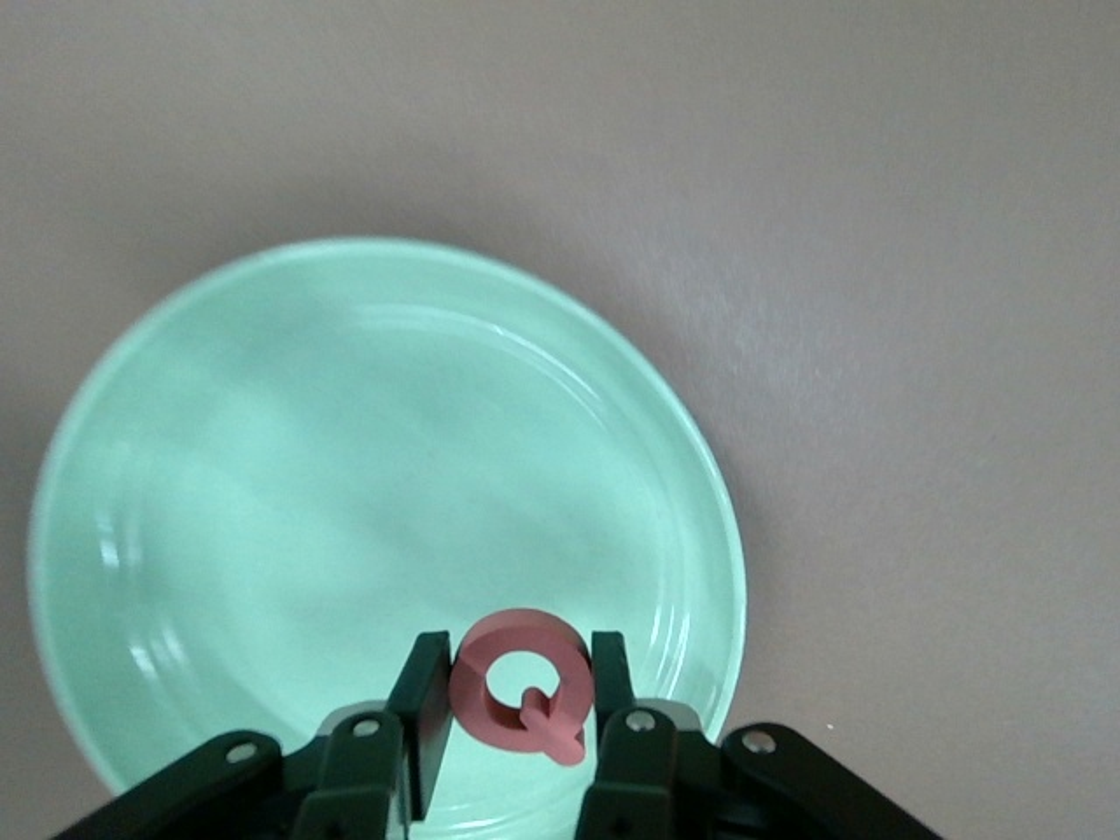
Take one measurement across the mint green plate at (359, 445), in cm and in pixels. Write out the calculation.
Physical size ≈ 18.7 cm
Edge pixels: (32, 532), (717, 470)
Size in the image = √((717 - 32)² + (532 - 470)²) = 688 px
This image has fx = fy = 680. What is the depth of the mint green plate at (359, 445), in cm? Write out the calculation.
Distance = focal length × physical size / size in the image = 680 × 18.7 / 688 = 18.5 cm
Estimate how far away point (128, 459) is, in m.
0.193
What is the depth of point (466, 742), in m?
0.209
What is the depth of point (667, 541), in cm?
19.5
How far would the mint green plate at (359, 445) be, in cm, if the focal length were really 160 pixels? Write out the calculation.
Distance = focal length × physical size / size in the image = 160 × 18.7 / 688 = 4.3 cm
